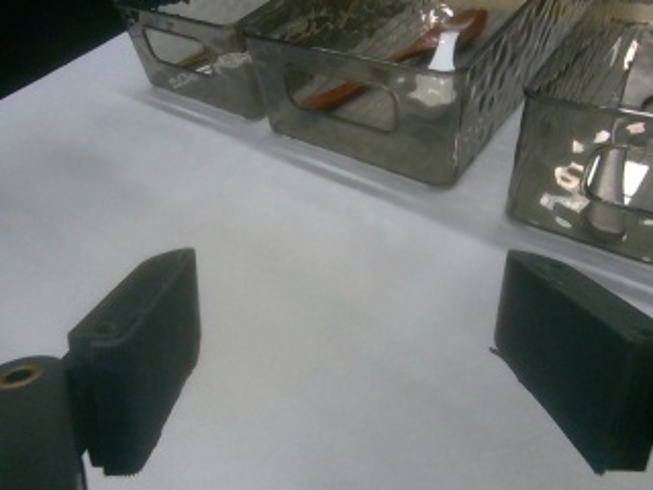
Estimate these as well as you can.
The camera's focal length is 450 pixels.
When you look at this photo, can you tell me which of the two, pixel (474,250) or pixel (178,262), is positioned farther away from the camera that took it? -> Pixel (474,250).
What is the distance between the camera and pixel (15,339)? Answer in centimetres. -> About 24.3 centimetres.
what is distance of pixel (480,205) to the camera
Answer in centimetres. -> About 26.1 centimetres.
How far into the scene is pixel (505,41), counting from the camera? Answer in centimetres. -> About 24.6 centimetres.
How far off is pixel (615,156) from whoever took this picture? Answer in centimetres. -> About 19.1 centimetres.
Give an estimate of the distance between pixel (615,156) and pixel (15,339). Answer in centimetres. -> About 31.6 centimetres.
Find the depth of pixel (249,278). Answer in centimetres. -> About 24.9 centimetres.
Measure pixel (178,262) to pixel (505,41), straight line. Answer in centimetres. -> About 23.4 centimetres.
